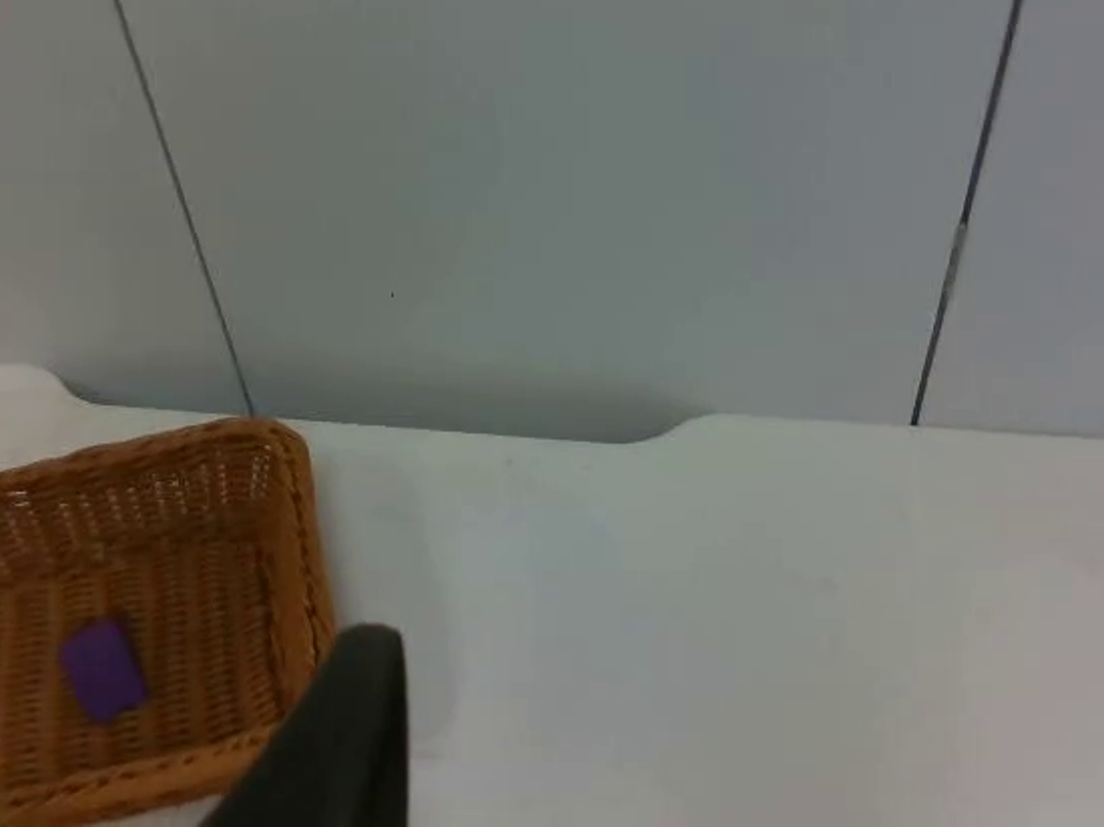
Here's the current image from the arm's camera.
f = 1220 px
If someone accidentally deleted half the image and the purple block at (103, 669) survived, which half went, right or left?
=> right
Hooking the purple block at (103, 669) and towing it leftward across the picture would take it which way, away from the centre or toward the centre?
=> away from the centre
